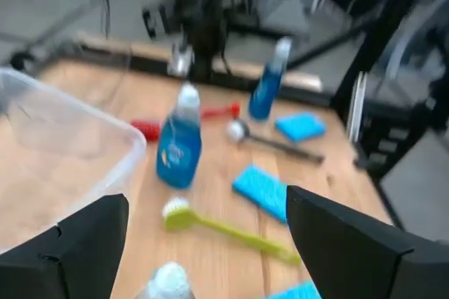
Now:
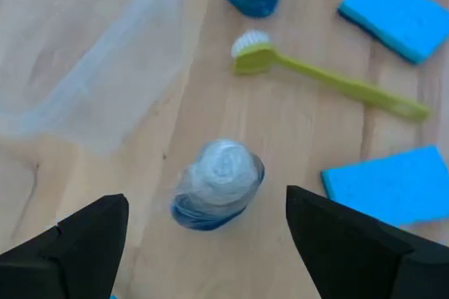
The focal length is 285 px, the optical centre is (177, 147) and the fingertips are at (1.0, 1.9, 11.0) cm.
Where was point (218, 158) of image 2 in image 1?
[166, 275]
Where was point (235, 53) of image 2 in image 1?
[165, 214]
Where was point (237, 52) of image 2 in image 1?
[166, 213]
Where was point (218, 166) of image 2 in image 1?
[167, 280]
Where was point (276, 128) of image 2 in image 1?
[200, 272]
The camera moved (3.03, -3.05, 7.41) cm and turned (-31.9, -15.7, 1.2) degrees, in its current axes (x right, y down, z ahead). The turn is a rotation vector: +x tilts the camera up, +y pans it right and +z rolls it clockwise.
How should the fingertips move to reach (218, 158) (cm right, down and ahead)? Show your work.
Match in image 1: (166, 275)
Lens distortion: small
With the camera's turn undone = (166, 275) rotated by (31.9, 15.7, -1.2) degrees = (246, 108)
Shift in y = 108 - 158 = -50 px
Pixels from centre = 108 - 147 = -39 px
Depth = (focal length * move down - pixels from centre * move ahead) / shift = (285 * (-3.05) - (-39) * 7.41) / (-50) = (-869.25 - (-288.99)) / (-50) = -580.26 / (-50) = 11.6 cm
Right of the camera = (x - centre x) * depth / focal length = (218 - 177) * 11.6 / 285 = 1.7 cm
Down from the camera = (y - centre y) * depth / focal length = (158 - 147) * 11.6 / 285 = 0.4 cm
From the fingertips = (right, down, depth) - fingertips = (1.7, 0.4, 11.6) - (1.0, 1.9, 11.0) = (0.7, -1.5, 0.6) cm
If I closed now, would that point be between the fingertips? maybe
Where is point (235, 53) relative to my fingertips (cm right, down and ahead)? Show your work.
Match in image 1: (165, 214)
Lens distortion: small
With the camera's turn undone = (165, 214) rotated by (31.9, 15.7, -1.2) degrees = (247, 49)
Shift in x = 247 - 235 = 12 px
Pixels from centre = 247 - 177 = 70 px
Depth = (focal length * move right - pixels from centre * move ahead) / shift = (285 * 3.03 - 70 * 7.41) / 12 = (863.55 - 518.7) / 12 = 344.85 / 12 = 28.7 cm
Right of the camera = (x - centre x) * depth / focal length = (235 - 177) * 28.7 / 285 = 5.8 cm
Down from the camera = (y - centre y) * depth / focal length = (53 - 147) * 28.7 / 285 = -9.5 cm
From the fingertips = (right, down, depth) - fingertips = (5.8, -9.5, 28.7) - (1.0, 1.9, 11.0) = (4.8, -11.4, 17.7) cm
If I closed now, would that point be between the fingertips? no
